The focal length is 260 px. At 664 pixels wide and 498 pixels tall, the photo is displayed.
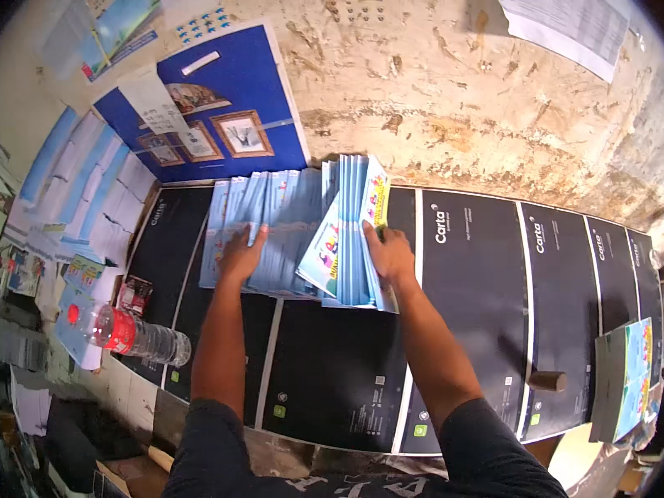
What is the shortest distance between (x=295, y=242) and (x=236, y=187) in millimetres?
258

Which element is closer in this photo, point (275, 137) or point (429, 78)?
point (429, 78)

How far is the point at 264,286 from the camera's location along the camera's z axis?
50.1 centimetres

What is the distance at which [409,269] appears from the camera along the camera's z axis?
424mm

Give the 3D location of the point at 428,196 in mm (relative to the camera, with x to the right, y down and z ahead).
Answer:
(235, -128, 586)

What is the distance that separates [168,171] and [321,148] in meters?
0.521

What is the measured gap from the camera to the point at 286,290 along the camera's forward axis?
49.0 cm

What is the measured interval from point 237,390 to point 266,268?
10.31 inches

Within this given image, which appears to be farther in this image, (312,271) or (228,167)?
(228,167)

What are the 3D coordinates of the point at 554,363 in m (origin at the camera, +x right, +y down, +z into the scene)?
(0.510, 0.258, 0.371)

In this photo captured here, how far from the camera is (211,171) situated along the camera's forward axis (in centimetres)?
67.1

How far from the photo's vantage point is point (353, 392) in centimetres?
43.9

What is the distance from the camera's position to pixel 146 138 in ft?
1.783

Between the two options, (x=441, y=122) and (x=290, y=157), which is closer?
(x=441, y=122)

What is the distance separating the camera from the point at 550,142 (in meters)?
0.359

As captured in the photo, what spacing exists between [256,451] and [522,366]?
1.295 m

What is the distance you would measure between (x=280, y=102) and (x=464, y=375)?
56.2 centimetres

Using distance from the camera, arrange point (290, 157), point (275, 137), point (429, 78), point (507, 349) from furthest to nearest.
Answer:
point (290, 157)
point (275, 137)
point (507, 349)
point (429, 78)

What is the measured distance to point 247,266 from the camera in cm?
44.4

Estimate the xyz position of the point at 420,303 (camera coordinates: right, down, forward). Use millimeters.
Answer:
(139, 84, 379)

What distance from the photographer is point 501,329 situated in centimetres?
43.6

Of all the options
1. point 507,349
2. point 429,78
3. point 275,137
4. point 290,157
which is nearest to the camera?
point 429,78

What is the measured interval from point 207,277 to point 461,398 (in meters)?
0.573
